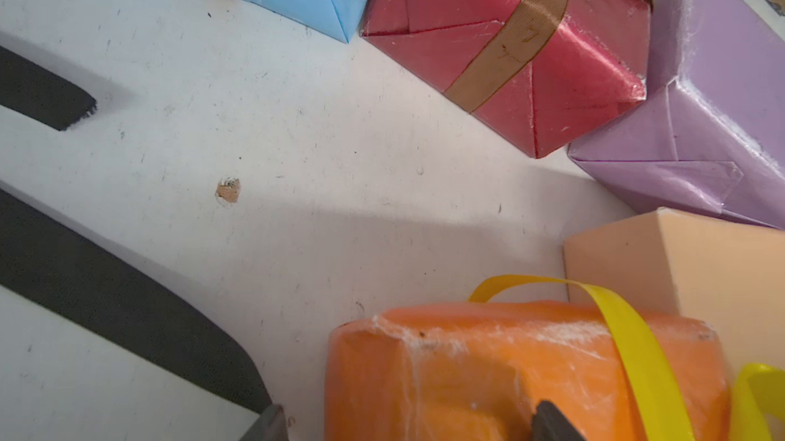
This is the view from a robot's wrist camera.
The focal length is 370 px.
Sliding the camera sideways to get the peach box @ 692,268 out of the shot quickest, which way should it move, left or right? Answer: left
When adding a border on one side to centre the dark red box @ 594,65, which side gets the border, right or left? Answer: right
